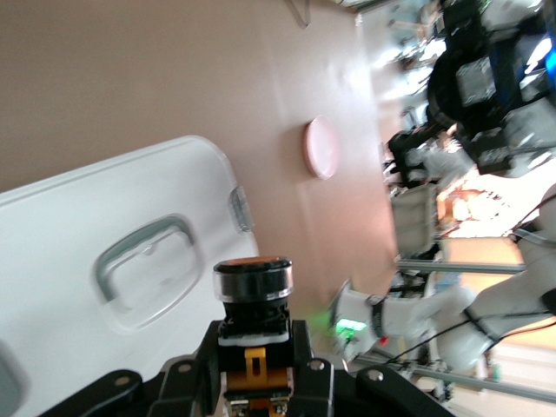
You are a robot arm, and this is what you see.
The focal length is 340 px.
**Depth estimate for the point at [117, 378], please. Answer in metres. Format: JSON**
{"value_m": 0.108}

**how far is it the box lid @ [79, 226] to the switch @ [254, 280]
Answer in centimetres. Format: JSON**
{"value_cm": 24.3}

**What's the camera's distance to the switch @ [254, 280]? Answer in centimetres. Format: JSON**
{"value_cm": 14.1}

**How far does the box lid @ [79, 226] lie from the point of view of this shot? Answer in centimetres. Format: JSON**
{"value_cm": 30.9}

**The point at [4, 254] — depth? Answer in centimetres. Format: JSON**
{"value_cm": 26.1}

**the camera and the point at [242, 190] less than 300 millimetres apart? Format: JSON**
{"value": false}

